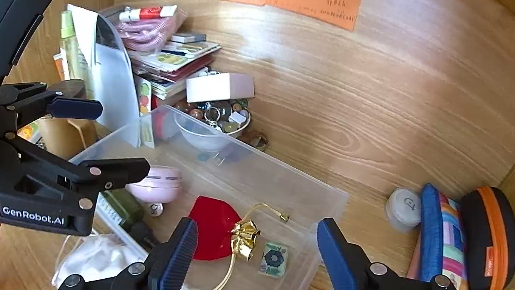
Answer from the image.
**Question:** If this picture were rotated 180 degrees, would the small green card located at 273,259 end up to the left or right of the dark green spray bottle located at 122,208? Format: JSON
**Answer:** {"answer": "left"}

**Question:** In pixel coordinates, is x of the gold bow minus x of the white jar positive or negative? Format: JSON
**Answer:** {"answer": "negative"}

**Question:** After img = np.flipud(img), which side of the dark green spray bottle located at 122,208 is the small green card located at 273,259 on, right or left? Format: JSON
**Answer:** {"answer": "right"}

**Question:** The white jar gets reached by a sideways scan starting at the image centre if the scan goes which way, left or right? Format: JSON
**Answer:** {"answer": "right"}

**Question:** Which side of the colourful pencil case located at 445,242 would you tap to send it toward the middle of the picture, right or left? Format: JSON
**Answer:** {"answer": "right"}

